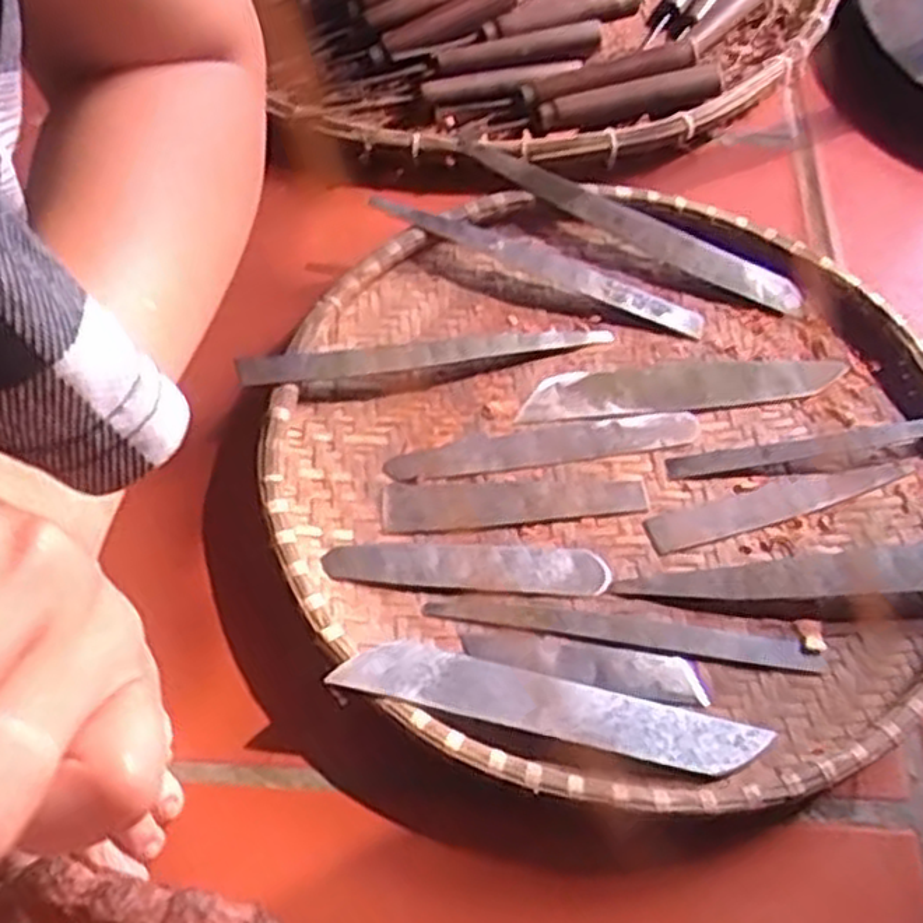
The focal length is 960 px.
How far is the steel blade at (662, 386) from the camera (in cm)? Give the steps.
Endpoints: (529, 397), (842, 376)
Physical size ≈ 16.8 cm
Apparent size = √((842 − 529)² + (397 − 376)²) = 314 px
Depth = focal length × physical size / apparent size = 960 × 16.8 / 314 = 51.4 cm
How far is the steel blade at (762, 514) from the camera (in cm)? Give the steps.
Endpoints: (650, 541), (909, 464)
Physical size ≈ 13.5 cm
Apparent size = √((909 − 650)² + (541 − 464)²) = 270 px
Depth = focal length × physical size / apparent size = 960 × 13.5 / 270 = 48.0 cm
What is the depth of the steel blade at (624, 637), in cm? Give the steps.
Endpoints: (435, 601), (825, 662)
Physical size ≈ 18.3 cm
Apparent size = √((825 − 435)² + (662 − 601)²) = 395 px
Depth = focal length × physical size / apparent size = 960 × 18.3 / 395 = 44.5 cm
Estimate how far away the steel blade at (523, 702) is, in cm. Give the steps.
Endpoints: (349, 659), (759, 756)
Physical size ≈ 17.7 cm
Apparent size = √((759 − 349)² + (756 − 659)²) = 421 px
Depth = focal length × physical size / apparent size = 960 × 17.7 / 421 = 40.4 cm
